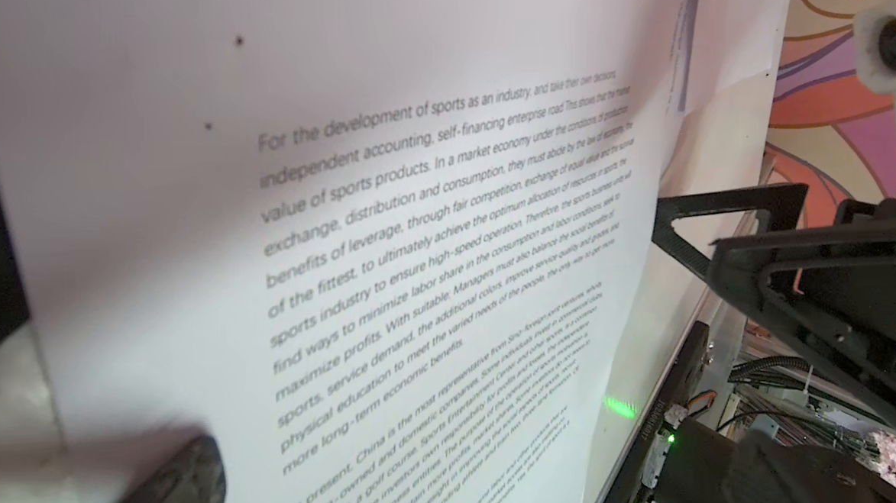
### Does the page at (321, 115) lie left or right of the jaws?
Left.

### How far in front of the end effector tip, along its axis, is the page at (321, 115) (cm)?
3 cm.

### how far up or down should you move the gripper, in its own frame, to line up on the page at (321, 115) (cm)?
Up 5 cm.

